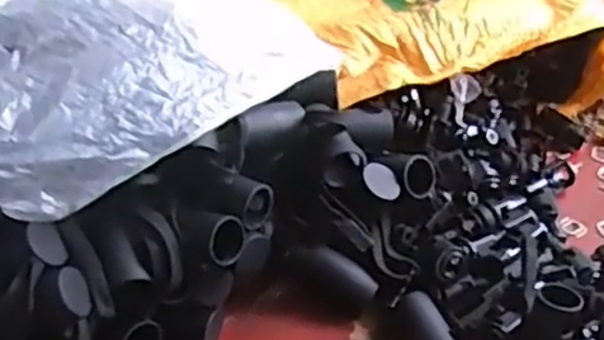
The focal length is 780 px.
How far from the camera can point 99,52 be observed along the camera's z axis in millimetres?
478

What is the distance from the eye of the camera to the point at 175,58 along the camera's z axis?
496 millimetres

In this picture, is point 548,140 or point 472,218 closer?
point 472,218

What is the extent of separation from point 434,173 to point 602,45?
0.274 m

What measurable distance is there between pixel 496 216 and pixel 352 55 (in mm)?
184

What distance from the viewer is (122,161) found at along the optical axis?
46.2 cm

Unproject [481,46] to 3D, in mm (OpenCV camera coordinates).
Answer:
(158, -108, 673)

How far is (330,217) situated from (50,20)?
0.211m

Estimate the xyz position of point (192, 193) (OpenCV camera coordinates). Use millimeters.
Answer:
(-69, 16, 512)

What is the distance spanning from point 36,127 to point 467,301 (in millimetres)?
309

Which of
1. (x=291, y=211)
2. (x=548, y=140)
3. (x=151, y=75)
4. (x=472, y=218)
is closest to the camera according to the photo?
(x=151, y=75)

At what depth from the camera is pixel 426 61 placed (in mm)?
657

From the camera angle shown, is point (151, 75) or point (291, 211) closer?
point (151, 75)

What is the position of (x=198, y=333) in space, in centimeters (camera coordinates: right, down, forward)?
(-6.8, 11.0, 52.9)

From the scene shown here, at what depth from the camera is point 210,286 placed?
1.729ft

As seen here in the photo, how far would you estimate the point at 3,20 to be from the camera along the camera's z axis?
46.6 centimetres

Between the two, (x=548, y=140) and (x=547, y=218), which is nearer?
(x=547, y=218)

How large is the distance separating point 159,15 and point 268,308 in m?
0.226

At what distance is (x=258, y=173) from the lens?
20.96 inches

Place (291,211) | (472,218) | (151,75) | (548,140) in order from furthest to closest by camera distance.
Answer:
(548,140) > (472,218) > (291,211) > (151,75)

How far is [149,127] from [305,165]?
110 mm

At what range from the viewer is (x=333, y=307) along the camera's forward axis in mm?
584

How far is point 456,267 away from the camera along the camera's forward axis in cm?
55.9
